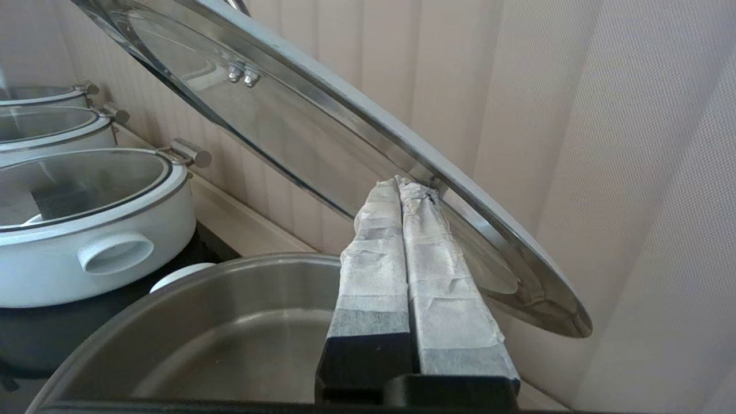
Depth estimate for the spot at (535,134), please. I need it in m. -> 0.289m
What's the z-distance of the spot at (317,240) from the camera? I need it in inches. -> 21.6in
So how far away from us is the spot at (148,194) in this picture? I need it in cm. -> 50.0cm
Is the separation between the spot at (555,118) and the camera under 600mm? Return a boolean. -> True
